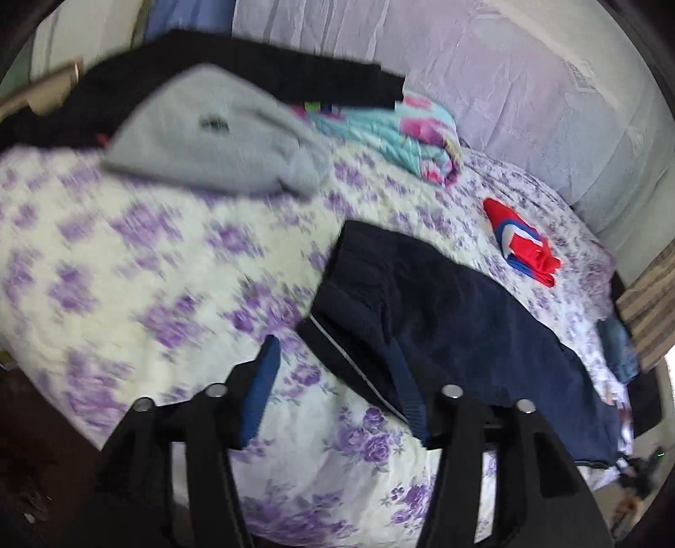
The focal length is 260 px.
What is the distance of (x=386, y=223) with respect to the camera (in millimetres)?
358

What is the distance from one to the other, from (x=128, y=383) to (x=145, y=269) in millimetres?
101

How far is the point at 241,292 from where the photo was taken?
0.21 metres

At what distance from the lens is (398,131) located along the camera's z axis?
0.47m

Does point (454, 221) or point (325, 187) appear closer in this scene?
point (325, 187)

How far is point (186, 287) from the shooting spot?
0.19m

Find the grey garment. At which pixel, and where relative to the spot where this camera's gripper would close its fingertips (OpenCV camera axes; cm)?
[210,139], offset (-14.5, -19.7, 11.8)

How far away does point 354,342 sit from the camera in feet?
0.64

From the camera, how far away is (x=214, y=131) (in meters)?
0.25

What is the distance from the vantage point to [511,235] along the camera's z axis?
1.520 ft

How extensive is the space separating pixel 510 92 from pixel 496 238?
0.55 meters

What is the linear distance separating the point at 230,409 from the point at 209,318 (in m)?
0.14

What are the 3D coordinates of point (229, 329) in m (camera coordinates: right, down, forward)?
(-0.082, 0.040, 0.189)

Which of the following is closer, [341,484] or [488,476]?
[341,484]

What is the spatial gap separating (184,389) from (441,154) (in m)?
0.56

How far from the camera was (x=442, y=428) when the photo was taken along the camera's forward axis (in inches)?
2.53

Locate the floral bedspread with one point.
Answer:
(139, 252)

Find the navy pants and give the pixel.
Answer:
[443,320]

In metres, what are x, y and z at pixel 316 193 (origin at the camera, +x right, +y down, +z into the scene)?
(-0.023, -0.106, 0.313)

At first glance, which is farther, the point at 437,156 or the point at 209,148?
the point at 437,156
